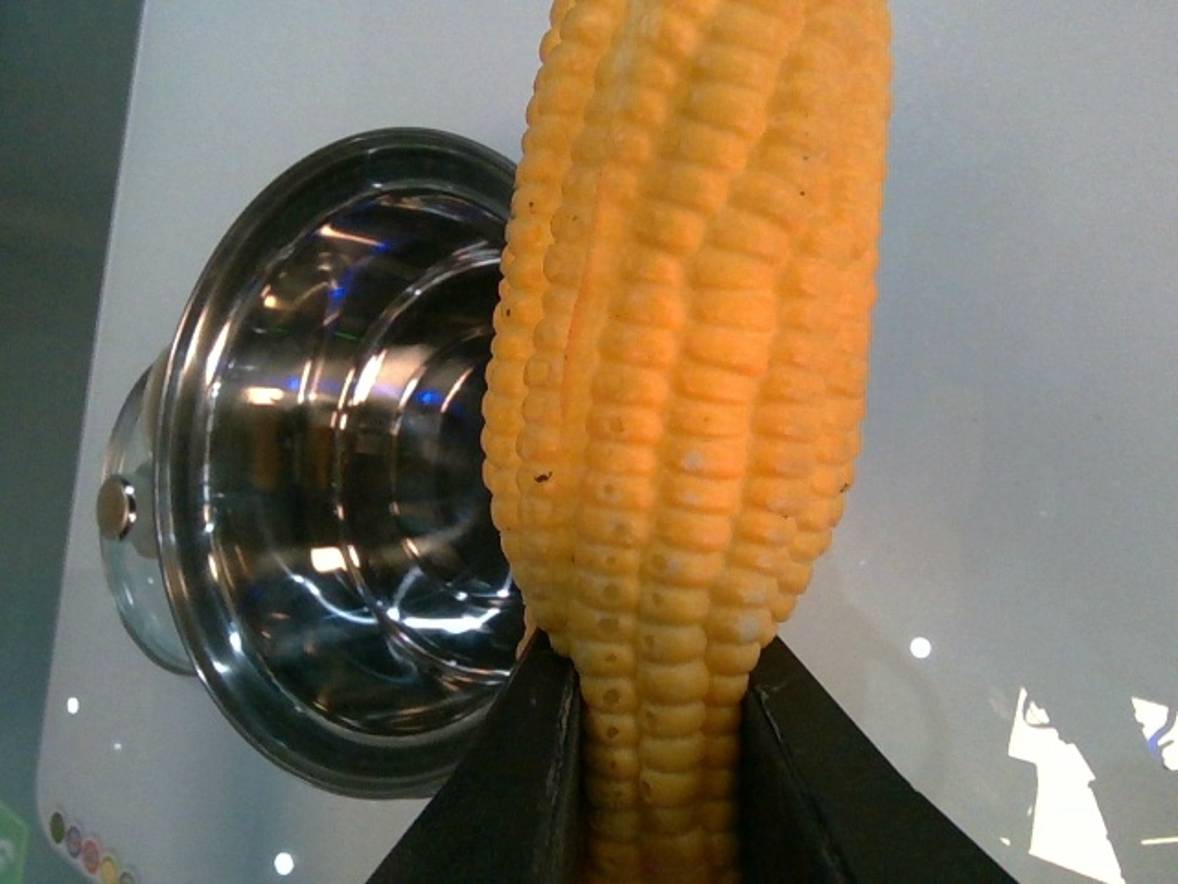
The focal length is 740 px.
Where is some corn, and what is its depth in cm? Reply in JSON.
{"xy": [681, 407], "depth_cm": 7.5}
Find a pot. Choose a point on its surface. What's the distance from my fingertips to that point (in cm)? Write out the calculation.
Where the fingertips would meet: pixel (647, 615), depth ≈ 10.0 cm
Pot: pixel (205, 444), depth ≈ 33.1 cm
Forward = object depth - fingertip depth = 33.1 - 10.0 = 23.1 cm
Right of the fingertips ≈ -18.2 cm
Down from the fingertips ≈ -2.5 cm
Straight-line distance = sqrt(forward^2 + right^2 + down^2) = sqrt(23.1^2 + (-18.2)^2 + (-2.5)^2) = 29.5 cm
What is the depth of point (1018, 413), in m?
0.28
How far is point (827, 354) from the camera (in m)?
0.08
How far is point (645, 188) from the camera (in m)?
0.08
